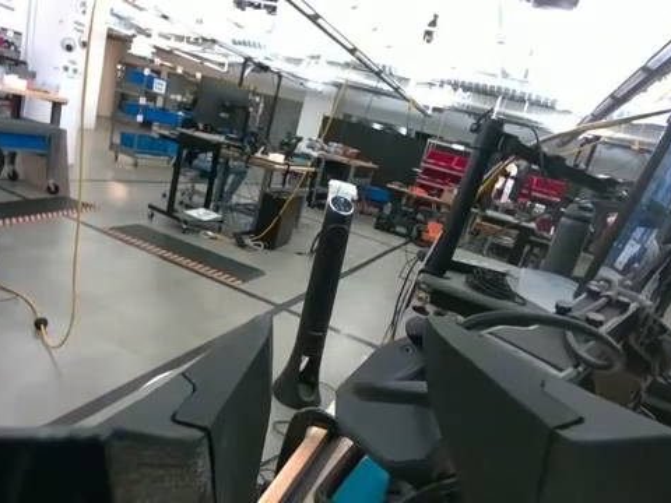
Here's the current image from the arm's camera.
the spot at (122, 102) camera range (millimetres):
5337
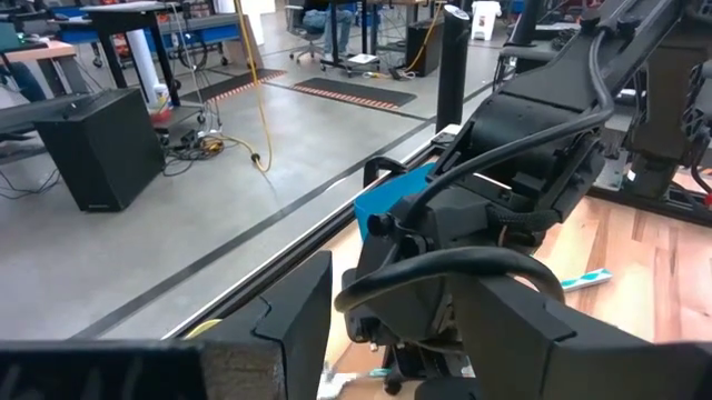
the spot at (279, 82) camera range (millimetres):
4165
